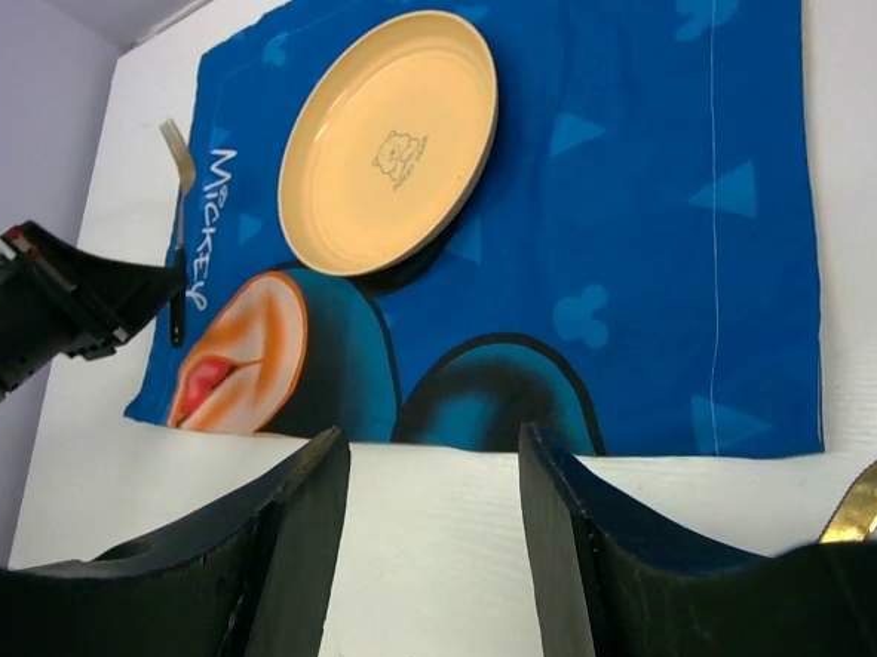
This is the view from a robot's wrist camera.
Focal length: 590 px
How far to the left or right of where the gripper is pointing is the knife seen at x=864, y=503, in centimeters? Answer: 17.1cm right
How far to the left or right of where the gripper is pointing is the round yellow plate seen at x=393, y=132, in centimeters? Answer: 3.8cm left
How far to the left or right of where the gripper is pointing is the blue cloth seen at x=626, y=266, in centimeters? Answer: 9.8cm right
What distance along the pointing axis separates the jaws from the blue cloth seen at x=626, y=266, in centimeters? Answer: 15.7cm
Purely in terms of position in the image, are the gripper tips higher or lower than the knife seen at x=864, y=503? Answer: higher
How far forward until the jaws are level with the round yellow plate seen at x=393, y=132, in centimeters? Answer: 32.7cm
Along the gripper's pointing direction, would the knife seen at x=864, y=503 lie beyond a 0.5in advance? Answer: yes
